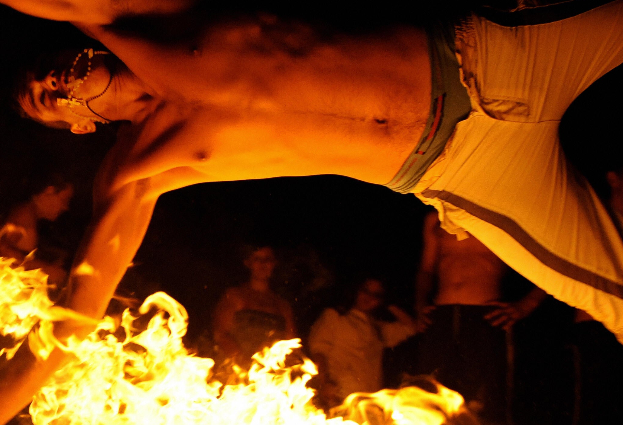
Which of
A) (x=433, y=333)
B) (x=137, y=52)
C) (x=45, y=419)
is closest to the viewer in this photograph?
(x=137, y=52)

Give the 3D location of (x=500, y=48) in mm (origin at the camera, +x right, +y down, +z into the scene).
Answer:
(745, -645, 2378)

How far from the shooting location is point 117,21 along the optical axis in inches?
92.7

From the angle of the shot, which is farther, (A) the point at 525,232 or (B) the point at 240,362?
(B) the point at 240,362

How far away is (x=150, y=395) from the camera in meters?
2.93

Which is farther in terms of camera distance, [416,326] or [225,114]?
[416,326]

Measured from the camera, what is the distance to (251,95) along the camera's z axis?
2.31 metres

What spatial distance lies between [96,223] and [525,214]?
1899mm

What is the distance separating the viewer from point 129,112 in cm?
265

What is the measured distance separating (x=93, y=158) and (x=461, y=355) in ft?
11.2

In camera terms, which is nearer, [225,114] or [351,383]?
[225,114]

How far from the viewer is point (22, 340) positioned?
8.52ft

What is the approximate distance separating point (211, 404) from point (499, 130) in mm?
1982

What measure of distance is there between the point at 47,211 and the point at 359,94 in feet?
9.78

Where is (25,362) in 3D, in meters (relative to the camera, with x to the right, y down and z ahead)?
(-1.19, 0.62, 2.24)

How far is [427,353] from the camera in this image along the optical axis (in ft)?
12.9

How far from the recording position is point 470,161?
8.12 feet

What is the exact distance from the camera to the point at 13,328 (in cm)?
311

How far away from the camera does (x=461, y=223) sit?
2717 mm

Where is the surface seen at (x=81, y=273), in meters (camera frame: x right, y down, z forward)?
(-1.02, 0.27, 2.45)

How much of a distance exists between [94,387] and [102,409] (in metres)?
0.12

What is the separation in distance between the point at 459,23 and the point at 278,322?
2.75 m

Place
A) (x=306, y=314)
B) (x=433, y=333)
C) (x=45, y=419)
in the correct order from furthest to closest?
(x=306, y=314)
(x=433, y=333)
(x=45, y=419)
